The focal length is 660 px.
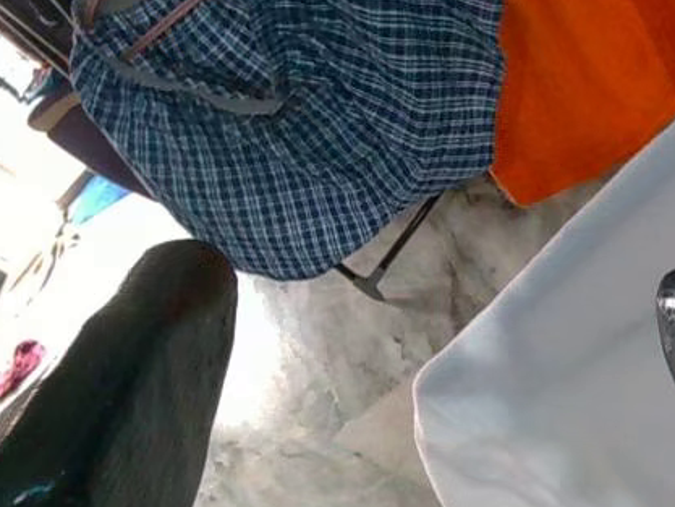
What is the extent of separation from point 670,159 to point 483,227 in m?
0.98

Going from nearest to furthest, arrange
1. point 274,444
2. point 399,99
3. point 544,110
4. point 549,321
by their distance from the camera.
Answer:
point 549,321
point 399,99
point 544,110
point 274,444

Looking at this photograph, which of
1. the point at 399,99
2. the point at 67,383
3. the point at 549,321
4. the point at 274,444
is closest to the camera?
the point at 67,383

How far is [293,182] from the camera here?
74.1cm

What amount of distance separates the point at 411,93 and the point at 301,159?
0.14 m

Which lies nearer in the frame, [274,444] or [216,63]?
[216,63]

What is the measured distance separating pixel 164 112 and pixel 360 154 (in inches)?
8.59

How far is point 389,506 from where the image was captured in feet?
3.13

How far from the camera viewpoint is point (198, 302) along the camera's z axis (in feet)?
0.29

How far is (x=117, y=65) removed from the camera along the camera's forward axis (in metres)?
0.71

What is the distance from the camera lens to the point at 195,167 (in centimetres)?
75.0

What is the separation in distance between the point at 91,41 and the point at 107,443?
28.46 inches

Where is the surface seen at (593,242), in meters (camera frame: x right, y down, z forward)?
(0.082, -0.004, 0.201)

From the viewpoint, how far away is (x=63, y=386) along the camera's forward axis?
0.07 m

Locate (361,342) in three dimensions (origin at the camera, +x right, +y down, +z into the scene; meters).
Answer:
(0.045, 0.162, 1.194)

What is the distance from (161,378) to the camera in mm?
75

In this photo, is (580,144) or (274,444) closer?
(580,144)

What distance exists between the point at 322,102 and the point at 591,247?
531 millimetres

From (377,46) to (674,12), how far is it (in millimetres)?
445

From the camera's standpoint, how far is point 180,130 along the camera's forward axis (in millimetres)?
736

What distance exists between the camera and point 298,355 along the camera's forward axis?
1.29m

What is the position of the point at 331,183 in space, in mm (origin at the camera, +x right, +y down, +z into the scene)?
(-7, -79, 739)

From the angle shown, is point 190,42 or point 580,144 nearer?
point 190,42
